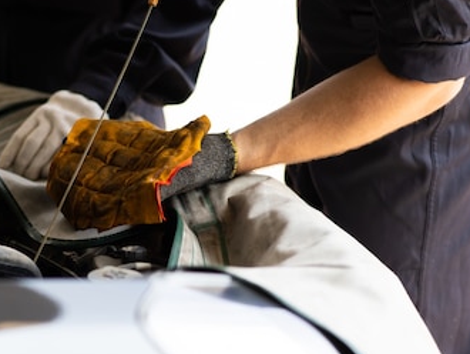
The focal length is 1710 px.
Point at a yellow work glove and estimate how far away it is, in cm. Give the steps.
Location: (133, 170)
Endpoints: (47, 189), (232, 147)
Apparent span = sqrt((232 - 47)**2 + (189 - 147)**2) = 190 px
Real span ~ 20.5 cm
Depth = focal length * real span / apparent span = 1710 * 20.5 / 190 = 184.5 cm
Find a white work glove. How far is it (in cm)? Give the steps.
Location: (46, 133)
Endpoints: (6, 169), (84, 96)
Apparent span = sqrt((84 - 6)**2 + (169 - 96)**2) = 107 px
Real span ~ 12.7 cm
Depth = focal length * real span / apparent span = 1710 * 12.7 / 107 = 203.0 cm
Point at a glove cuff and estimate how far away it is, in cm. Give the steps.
Location: (205, 166)
Endpoints: (161, 199), (235, 144)
Apparent span = sqrt((235 - 161)**2 + (199 - 144)**2) = 92 px
Real span ~ 9.9 cm
Depth = focal length * real span / apparent span = 1710 * 9.9 / 92 = 184.0 cm
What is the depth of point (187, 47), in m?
2.35
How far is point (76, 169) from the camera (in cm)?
187.8
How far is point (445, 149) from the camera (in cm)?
220.9
